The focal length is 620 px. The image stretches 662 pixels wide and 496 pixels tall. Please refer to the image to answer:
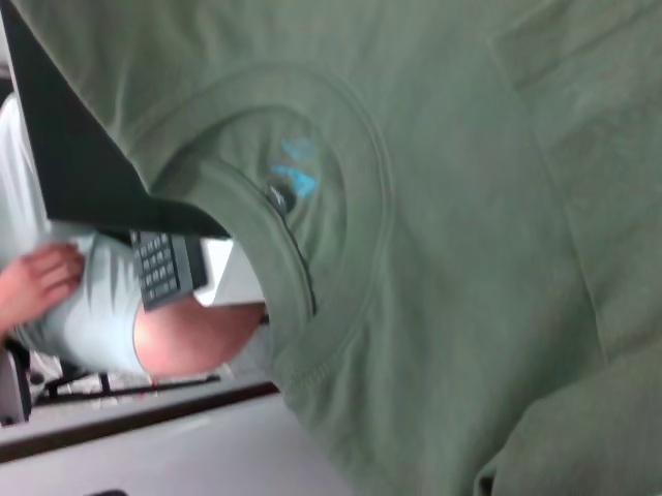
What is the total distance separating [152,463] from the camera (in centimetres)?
50.0

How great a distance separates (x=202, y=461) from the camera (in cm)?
49.6

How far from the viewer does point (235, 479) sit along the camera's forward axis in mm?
455

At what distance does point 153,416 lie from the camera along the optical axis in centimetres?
61.5

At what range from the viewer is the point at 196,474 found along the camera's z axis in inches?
18.73

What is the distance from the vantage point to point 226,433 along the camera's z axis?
537 millimetres

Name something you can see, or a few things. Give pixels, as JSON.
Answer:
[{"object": "seated person", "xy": [115, 311]}]

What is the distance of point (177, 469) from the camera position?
1.594 ft

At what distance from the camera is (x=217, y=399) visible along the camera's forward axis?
652 millimetres
